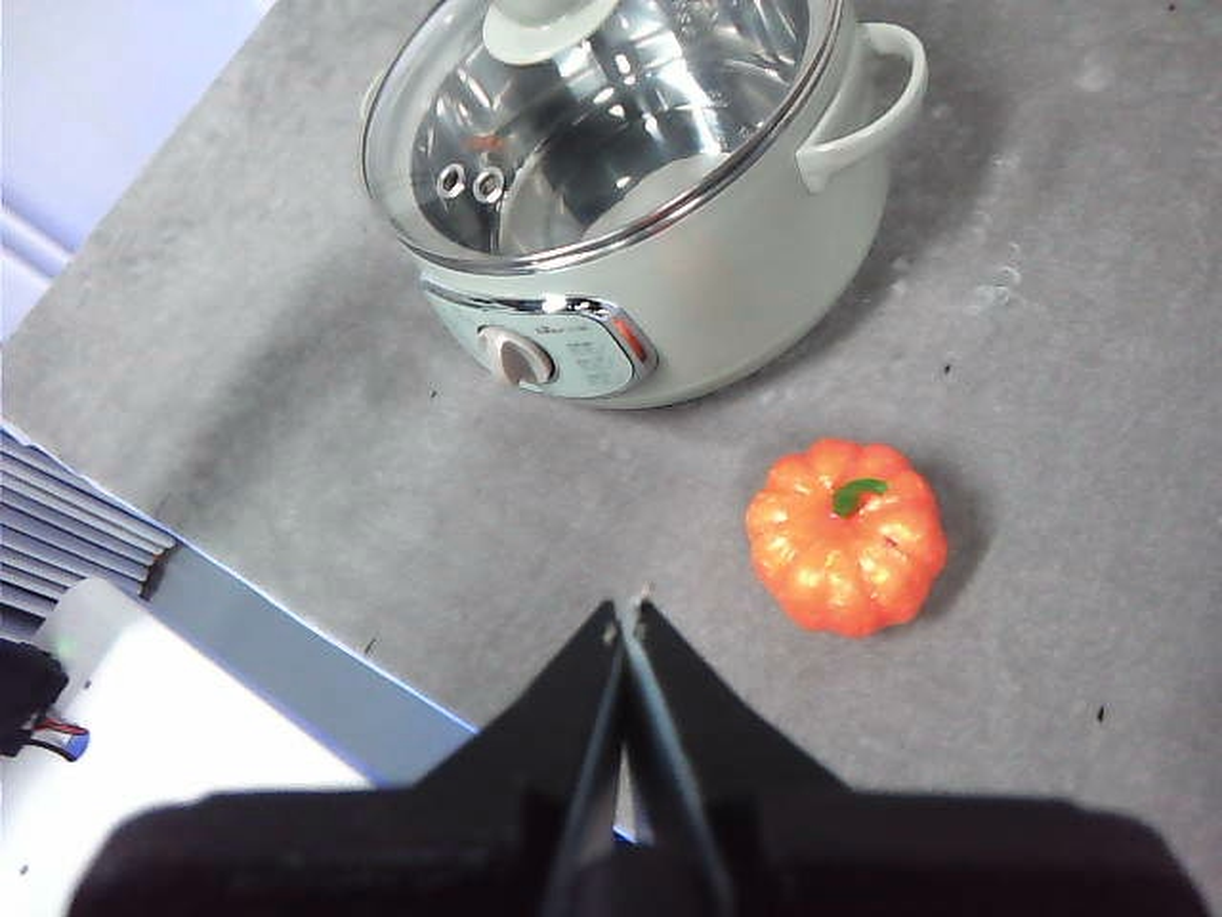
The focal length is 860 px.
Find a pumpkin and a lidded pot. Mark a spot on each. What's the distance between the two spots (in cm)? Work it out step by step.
Pumpkin: at (846, 537), depth ≈ 34.0 cm
Lidded pot: at (652, 287), depth ≈ 36.0 cm
Difference in the image plane ≈ 12.8 cm
Depth difference = 36.0 - 34.0 = 2.0 cm
Total distance = √(difference in the image plane² + depth difference²) = √(12.8² + 2.0²) = 13.0 cm
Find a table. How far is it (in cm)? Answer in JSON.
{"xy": [1070, 247], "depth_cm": 41.6}
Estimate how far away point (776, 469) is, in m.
0.37
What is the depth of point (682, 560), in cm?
42.0
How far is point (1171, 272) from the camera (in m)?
0.39
